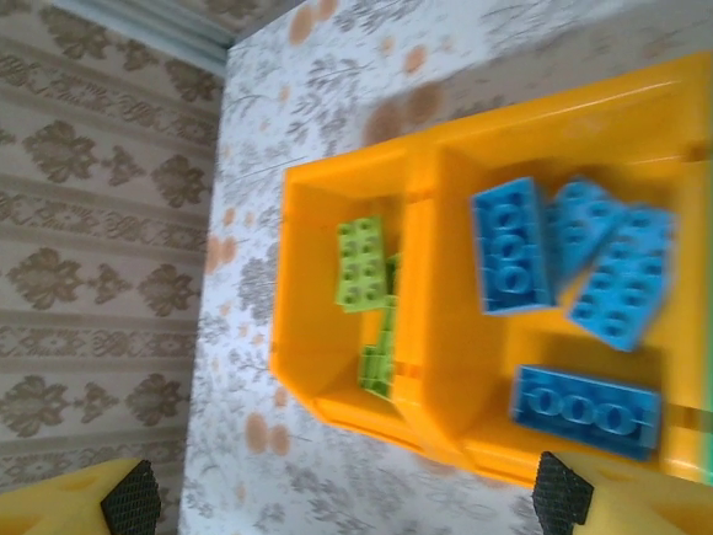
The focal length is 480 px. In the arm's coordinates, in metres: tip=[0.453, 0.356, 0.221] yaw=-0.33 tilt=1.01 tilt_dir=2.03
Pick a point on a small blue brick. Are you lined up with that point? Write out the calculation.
Small blue brick: at (611, 417)
Spot straight below the gripper: (646, 425)
Gap right in the picture ~ -0.014 m
Gap up in the picture ~ 0.003 m
Picture right, in the arm's axes = (cos(yaw), sin(yaw)) = (cos(-0.33), sin(-0.33)) = (0.946, -0.324)
Picture up, in the arm's axes = (-sin(yaw), cos(yaw)) = (0.324, 0.946)
Move = gap right * picture right + gap up * picture up = -0.014 * (0.946, -0.324) + 0.003 * (0.324, 0.946) = (-0.012, 0.007) m
New position = tip + move = (0.453, 0.356) + (-0.012, 0.007) = (0.441, 0.363) m
Distance to move = sqrt((-0.012)**2 + 0.007**2) = 0.014 m
Lined up (within 0.02 m)? 0.014 < 0.02, so yes
